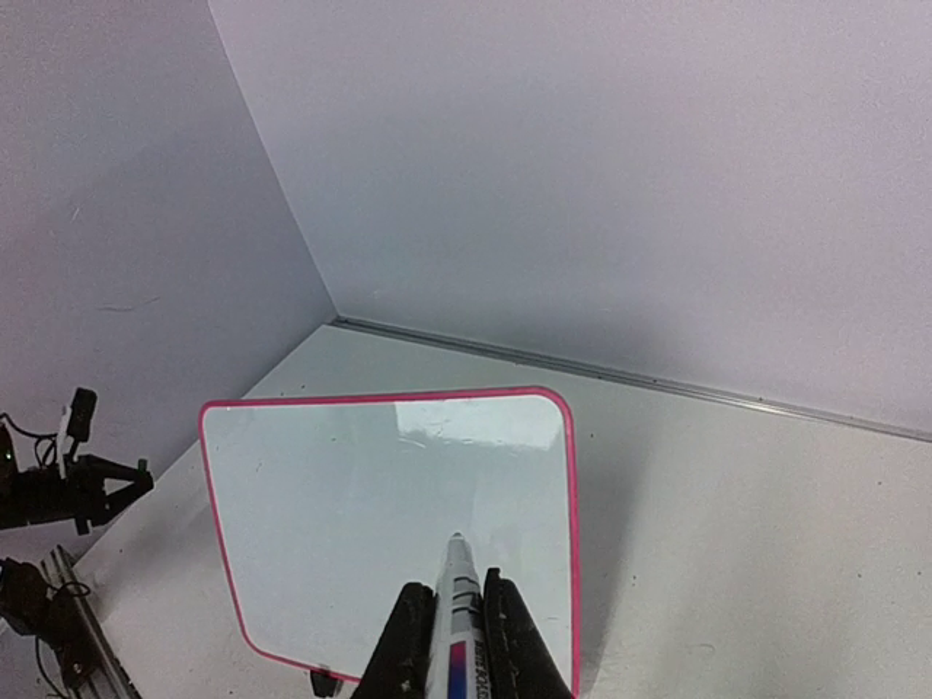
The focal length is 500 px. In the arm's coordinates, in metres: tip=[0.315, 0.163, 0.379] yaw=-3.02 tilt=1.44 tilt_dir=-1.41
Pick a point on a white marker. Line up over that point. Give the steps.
White marker: at (457, 673)
Spot straight below the gripper: (467, 601)
Error right in the picture ≈ 0.004 m
Error up in the picture ≈ -0.024 m
Picture right, in the arm's axes = (cos(yaw), sin(yaw)) = (cos(-3.02), sin(-3.02)) = (-0.993, -0.121)
Picture up, in the arm's axes = (-sin(yaw), cos(yaw)) = (0.121, -0.993)
Move = error right × picture right + error up × picture up = 0.004 × (-0.993, -0.121) + (-0.024) × (0.121, -0.993) = (-0.007, 0.023) m
New position = tip + move = (0.315, 0.163) + (-0.007, 0.023) = (0.308, 0.186) m
Length of the move = √((-0.007)² + 0.023²) = 0.024 m
Lined up already (within 0.02 m)? 0.024 ≥ 0.02, so no
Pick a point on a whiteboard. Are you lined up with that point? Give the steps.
Whiteboard: at (341, 495)
Spot straight below the gripper: (467, 601)
Error right in the picture ≈ -0.148 m
Error up in the picture ≈ 0.205 m
Picture right, in the arm's axes = (cos(yaw), sin(yaw)) = (cos(-3.02), sin(-3.02)) = (-0.993, -0.121)
Picture up, in the arm's axes = (-sin(yaw), cos(yaw)) = (0.121, -0.993)
Move = error right × picture right + error up × picture up = -0.148 × (-0.993, -0.121) + 0.205 × (0.121, -0.993) = (0.172, -0.186) m
New position = tip + move = (0.315, 0.163) + (0.172, -0.186) = (0.487, -0.023) m
Length of the move = √(0.172² + (-0.186)²) = 0.253 m
Lined up (within 0.02 m)? 0.253 ≥ 0.02, so no
